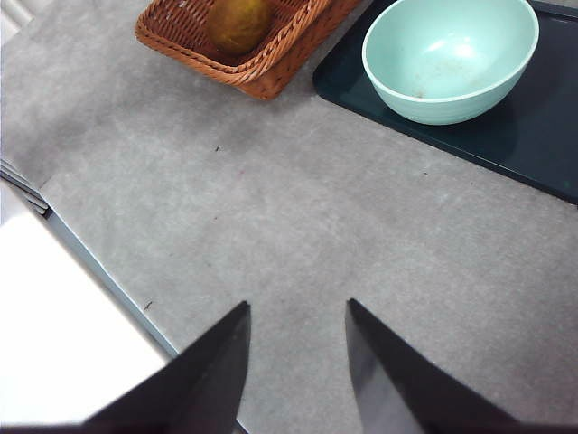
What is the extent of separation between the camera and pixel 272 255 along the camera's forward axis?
0.325 meters

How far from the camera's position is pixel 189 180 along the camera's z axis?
391mm

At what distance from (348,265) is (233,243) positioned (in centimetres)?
10.0

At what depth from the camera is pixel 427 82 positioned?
0.350 meters

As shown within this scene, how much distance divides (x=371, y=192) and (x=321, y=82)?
13.3cm

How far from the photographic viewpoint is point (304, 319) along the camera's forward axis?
29.4 centimetres

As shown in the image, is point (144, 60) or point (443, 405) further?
point (144, 60)

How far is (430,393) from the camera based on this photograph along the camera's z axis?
0.241ft

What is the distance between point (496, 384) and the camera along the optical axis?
0.793ft

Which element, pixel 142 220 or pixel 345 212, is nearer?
pixel 345 212

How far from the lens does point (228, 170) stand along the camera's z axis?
0.381 metres

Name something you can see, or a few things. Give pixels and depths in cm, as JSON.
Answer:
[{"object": "brownish oval fruit", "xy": [240, 23], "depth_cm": 39.9}]

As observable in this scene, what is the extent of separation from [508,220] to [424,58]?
161 mm

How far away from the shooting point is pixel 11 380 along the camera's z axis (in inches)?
13.61

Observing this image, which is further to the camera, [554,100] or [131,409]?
[554,100]

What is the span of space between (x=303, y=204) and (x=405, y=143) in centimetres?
9.8

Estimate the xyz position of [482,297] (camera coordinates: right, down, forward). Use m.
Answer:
(0.121, 0.053, 0.265)

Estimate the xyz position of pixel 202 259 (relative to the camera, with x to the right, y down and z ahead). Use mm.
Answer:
(-79, 37, 345)
